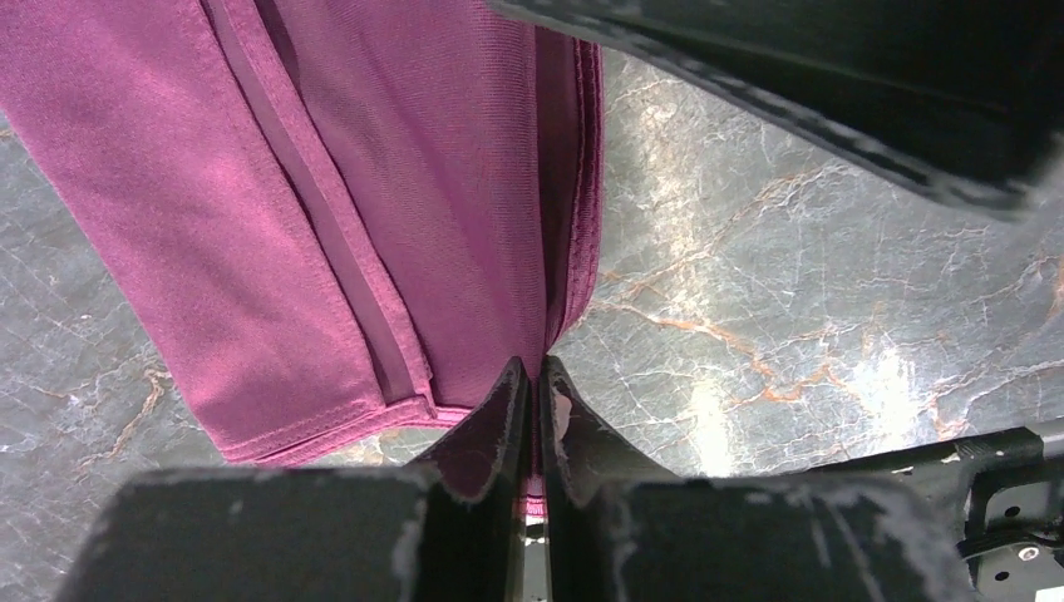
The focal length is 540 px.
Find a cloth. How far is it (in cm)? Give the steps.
Location: (319, 159)
Edges: (85, 232), (597, 232)
Apparent span = 597 − 85 = 512 px
Physical span ≈ 16.3 cm
Distance = focal length × physical span / apparent span = 540 × 16.3 / 512 = 17.2 cm
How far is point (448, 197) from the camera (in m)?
0.165
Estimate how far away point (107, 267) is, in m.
0.181
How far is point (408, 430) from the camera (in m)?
0.211
